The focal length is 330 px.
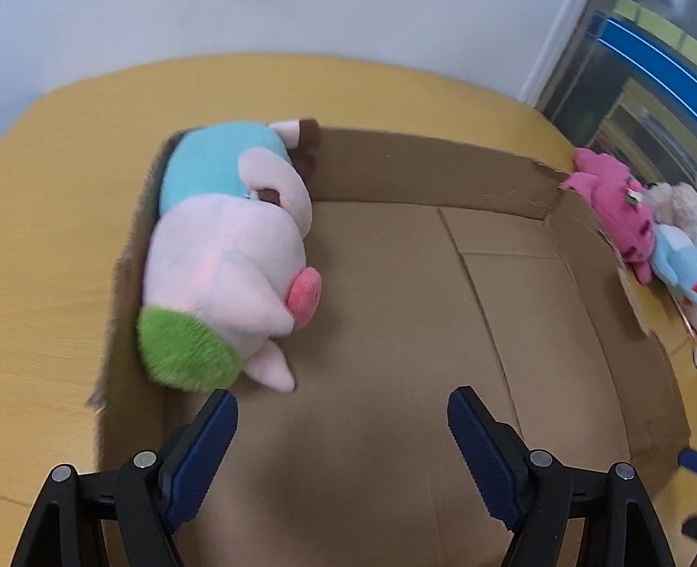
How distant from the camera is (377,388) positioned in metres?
0.215

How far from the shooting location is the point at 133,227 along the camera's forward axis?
0.155 meters

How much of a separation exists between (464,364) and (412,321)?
0.179 ft

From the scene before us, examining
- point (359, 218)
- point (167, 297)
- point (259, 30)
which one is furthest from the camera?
point (259, 30)

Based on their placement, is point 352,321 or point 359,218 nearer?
point 352,321

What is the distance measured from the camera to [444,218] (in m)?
0.331

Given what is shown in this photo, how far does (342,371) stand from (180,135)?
0.706 ft

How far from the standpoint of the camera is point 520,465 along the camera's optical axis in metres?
0.066

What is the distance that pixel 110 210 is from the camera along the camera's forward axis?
0.258 m

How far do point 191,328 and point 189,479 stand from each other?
8.1 centimetres

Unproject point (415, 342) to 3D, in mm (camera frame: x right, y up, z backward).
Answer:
(51, -44, -242)

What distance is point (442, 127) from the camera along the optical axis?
483 millimetres

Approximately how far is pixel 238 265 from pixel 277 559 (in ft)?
0.562

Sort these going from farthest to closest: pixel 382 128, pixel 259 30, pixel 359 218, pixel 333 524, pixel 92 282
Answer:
pixel 259 30 → pixel 382 128 → pixel 359 218 → pixel 92 282 → pixel 333 524

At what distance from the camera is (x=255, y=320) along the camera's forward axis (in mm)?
136

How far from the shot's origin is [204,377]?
14.5cm

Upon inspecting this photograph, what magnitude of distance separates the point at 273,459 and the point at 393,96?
1.903 feet

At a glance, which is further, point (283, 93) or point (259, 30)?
point (259, 30)

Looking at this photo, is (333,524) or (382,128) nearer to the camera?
(333,524)

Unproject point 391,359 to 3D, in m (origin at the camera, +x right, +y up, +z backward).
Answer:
(0.031, -0.054, -0.230)

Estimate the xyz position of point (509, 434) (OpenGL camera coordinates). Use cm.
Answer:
(4.7, -4.3, -7.9)

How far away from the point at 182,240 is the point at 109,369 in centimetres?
7.2

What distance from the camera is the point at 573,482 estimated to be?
56mm
